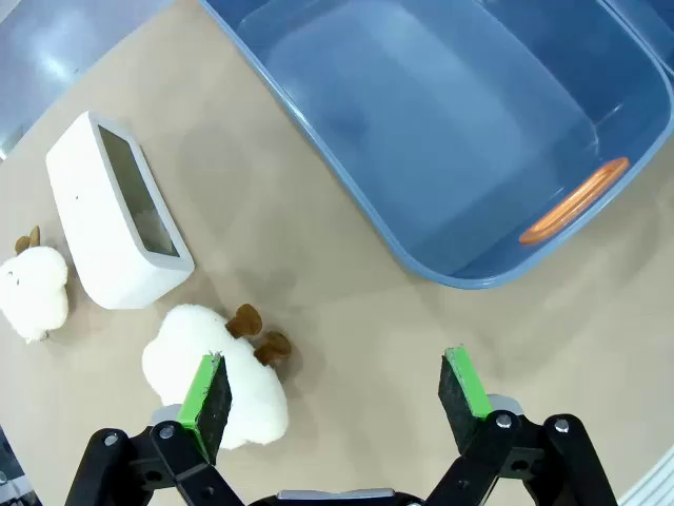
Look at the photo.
Compare the depth of the spot at pixel <526, 169> and the spot at pixel <33, 208>. Which is farther? the spot at pixel <33, 208>
Compare the depth of the spot at pixel <590, 186> and the spot at pixel <62, 117>. Which is farther? the spot at pixel <62, 117>
Are the camera and the spot at pixel <391, 54> separated by more than 60 centimetres? Reply YES or NO. NO
